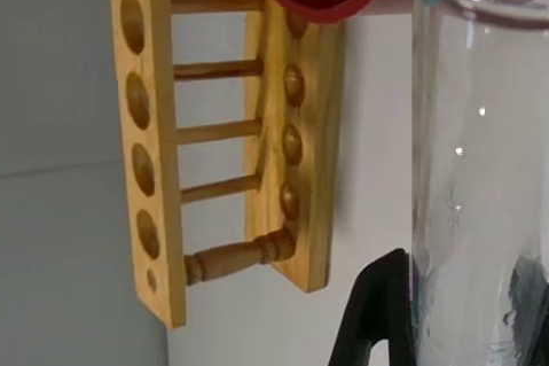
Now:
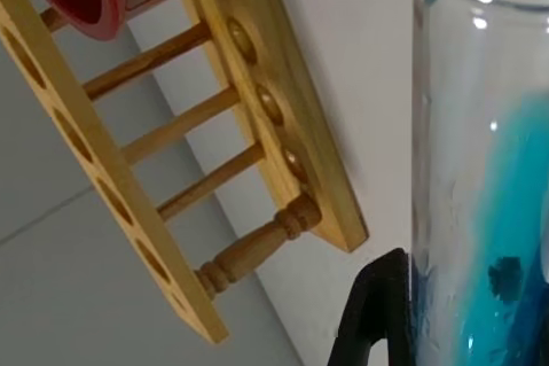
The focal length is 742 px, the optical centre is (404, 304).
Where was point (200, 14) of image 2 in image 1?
[259, 53]
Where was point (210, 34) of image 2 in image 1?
[261, 72]
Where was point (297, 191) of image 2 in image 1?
[278, 225]
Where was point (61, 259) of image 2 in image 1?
out of view
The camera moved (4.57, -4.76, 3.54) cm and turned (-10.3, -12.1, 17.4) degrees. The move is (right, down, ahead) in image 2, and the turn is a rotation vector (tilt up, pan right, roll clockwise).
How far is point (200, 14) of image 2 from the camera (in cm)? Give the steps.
Same point in image 1: (259, 53)
Lens distortion: small
Corrected for the turn = (259, 53) rotated by (10.3, 12.1, -17.4) degrees = (319, -60)
Parallax in x = 319 - 200 = 119 px
Pixels from centre = 319 - 404 = -85 px
Depth = (focal length * move right - pixels from centre * move ahead) / parallax = (742 * 4.57 - (-85) * 3.54) / 119 = (3390.94 - (-300.9)) / 119 = 3691.84 / 119 = 31.0 cm
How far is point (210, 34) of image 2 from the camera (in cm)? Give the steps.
Same point in image 1: (261, 72)
Lens distortion: small
Corrected for the turn = (261, 72) rotated by (10.3, 12.1, -17.4) degrees = (327, -40)
Parallax in x = 327 - 210 = 117 px
Pixels from centre = 327 - 404 = -77 px
Depth = (focal length * move right - pixels from centre * move ahead) / parallax = (742 * 4.57 - (-77) * 3.54) / 117 = (3390.94 - (-272.58)) / 117 = 3663.52 / 117 = 31.3 cm
